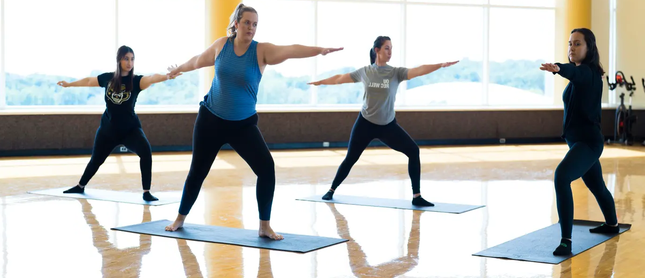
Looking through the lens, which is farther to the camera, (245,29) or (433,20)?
(433,20)

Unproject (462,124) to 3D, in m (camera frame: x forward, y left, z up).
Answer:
(13.16, -2.47, 0.25)

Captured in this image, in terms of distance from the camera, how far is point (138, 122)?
634 cm

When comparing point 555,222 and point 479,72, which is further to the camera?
point 479,72

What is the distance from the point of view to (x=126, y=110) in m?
6.23

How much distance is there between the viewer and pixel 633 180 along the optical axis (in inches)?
318

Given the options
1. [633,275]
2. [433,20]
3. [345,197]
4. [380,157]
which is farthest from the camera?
[433,20]

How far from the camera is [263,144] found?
14.8 ft

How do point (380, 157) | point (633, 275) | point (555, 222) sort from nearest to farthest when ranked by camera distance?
point (633, 275) < point (555, 222) < point (380, 157)

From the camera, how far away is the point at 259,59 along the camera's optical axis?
436 cm

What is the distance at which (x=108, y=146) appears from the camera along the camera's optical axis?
6.37 m

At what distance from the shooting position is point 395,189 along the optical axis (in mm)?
7269

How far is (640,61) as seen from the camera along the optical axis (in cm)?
1356

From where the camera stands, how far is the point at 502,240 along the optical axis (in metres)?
4.72

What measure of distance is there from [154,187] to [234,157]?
3190 mm

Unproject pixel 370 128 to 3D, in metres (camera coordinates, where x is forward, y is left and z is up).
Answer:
(6.17, -0.40, 0.09)

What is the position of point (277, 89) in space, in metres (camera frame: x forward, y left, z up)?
(12.89, 0.78, 0.85)

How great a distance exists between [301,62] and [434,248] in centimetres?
884

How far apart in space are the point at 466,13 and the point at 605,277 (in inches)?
420

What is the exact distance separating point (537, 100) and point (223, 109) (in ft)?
36.9

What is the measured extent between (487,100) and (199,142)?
10257 millimetres

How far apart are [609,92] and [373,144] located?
5069 millimetres

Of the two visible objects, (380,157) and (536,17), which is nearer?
(380,157)
